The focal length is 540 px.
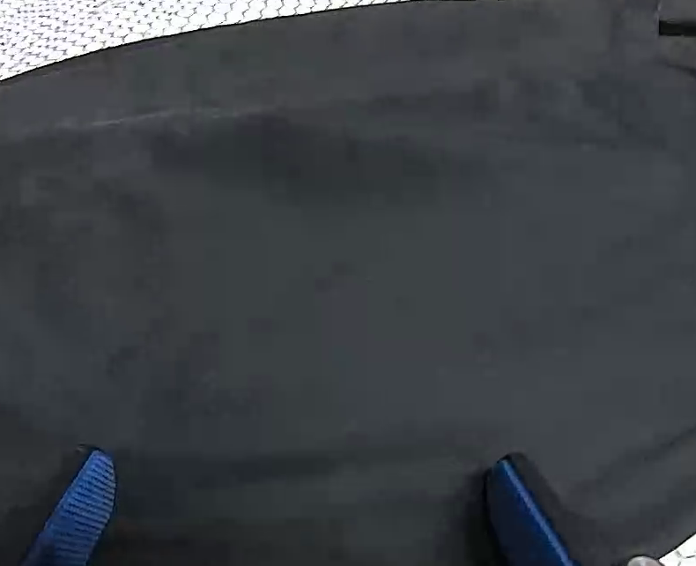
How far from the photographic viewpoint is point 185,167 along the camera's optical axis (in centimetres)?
19.1

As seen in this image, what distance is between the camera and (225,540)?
0.393 feet

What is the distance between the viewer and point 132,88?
0.220m

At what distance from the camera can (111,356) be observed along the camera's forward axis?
0.144 metres

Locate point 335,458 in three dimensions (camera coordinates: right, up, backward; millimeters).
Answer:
(-3, -45, -135)

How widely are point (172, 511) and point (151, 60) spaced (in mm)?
208

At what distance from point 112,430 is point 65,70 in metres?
0.193

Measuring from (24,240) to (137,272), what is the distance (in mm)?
48

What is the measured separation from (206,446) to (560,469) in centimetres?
9.8

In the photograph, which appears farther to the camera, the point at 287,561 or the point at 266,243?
the point at 266,243

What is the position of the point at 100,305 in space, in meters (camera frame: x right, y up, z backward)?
(-0.075, -0.006, -0.154)

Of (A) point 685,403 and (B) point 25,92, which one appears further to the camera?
(B) point 25,92

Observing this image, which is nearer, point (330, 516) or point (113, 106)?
point (330, 516)

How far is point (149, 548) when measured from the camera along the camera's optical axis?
11.6 centimetres

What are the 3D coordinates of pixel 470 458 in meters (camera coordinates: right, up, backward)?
(0.034, -0.047, -0.140)

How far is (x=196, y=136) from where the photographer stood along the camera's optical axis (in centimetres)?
20.0

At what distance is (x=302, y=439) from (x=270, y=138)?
11.7 cm

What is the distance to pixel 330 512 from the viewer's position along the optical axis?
0.127m

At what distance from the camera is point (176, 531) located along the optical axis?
0.119 metres

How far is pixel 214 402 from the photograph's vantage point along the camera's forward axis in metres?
0.141

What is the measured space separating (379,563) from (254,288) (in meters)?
0.088
